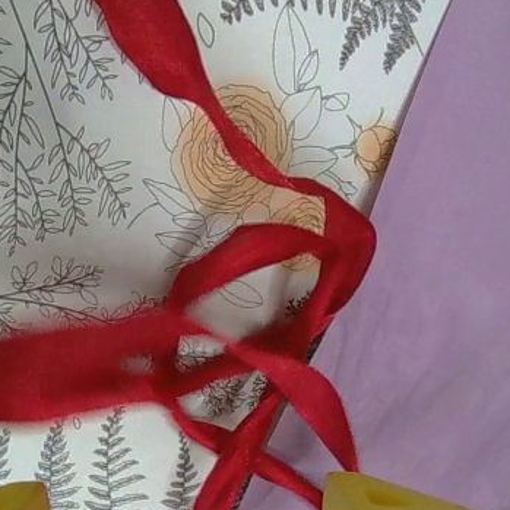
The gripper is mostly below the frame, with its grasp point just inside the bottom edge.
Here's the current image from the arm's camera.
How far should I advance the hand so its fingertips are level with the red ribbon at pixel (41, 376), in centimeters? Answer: Something like 7.1 cm.
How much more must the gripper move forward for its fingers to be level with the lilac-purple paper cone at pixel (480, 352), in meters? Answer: The lilac-purple paper cone at pixel (480, 352): 0.148 m.
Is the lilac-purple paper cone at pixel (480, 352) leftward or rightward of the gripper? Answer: Right, I think.
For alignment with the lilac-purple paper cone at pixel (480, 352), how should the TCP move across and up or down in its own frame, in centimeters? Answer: The gripper should go 13.6 cm to the right and 6.2 cm down.
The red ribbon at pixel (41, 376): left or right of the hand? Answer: I'd say left.
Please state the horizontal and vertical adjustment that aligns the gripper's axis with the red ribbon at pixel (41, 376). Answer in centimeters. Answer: Aligning the claw with the red ribbon at pixel (41, 376) in the tool frame takes 4.0 cm to the left and 2.2 cm down.
